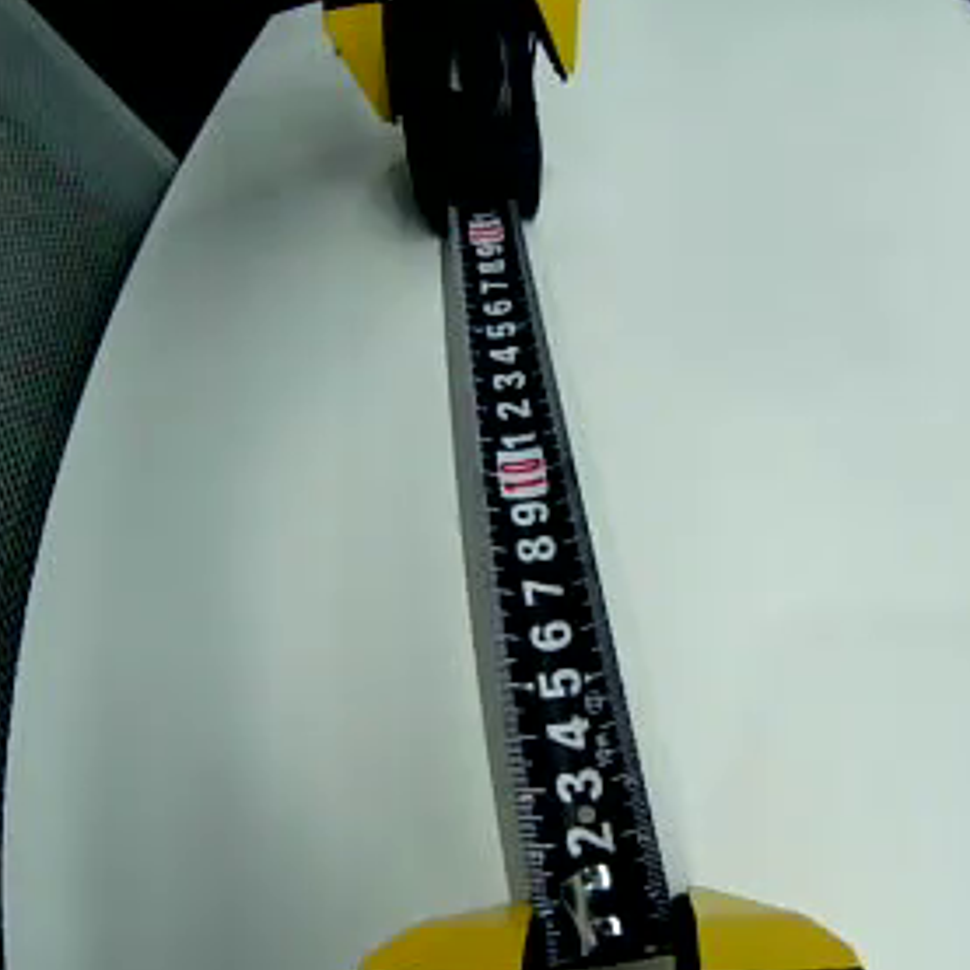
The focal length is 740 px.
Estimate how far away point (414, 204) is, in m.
0.248
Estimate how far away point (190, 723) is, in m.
0.149
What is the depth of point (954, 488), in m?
0.172
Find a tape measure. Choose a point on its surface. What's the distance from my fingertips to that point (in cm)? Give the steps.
Where the fingertips would meet: pixel (610, 893), depth ~ 12.5 cm
Tape measure: pixel (565, 754), depth ~ 13.4 cm
Forward = object depth - fingertip depth = 13.4 - 12.5 = 0.9 cm
Right of the fingertips ~ -0.8 cm
Down from the fingertips ~ -2.5 cm
Distance = sqrt(forward**2 + right**2 + down**2) = sqrt(0.9**2 + (-0.8)**2 + (-2.5)**2) = 2.8 cm
